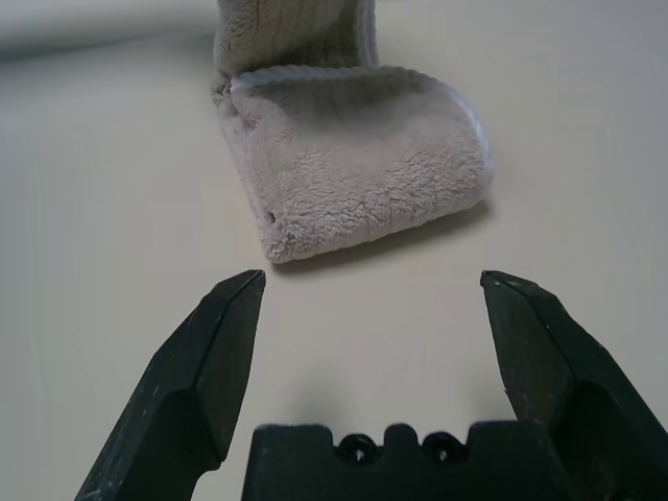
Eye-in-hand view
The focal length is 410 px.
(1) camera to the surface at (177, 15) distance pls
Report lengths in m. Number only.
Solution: 0.348
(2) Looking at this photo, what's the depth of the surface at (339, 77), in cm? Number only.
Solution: 22.6
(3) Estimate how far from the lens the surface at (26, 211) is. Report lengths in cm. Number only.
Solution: 21.1
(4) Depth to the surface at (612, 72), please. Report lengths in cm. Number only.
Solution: 36.3
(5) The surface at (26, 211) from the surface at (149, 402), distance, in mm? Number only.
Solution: 193
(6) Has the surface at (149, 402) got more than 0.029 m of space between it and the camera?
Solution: yes
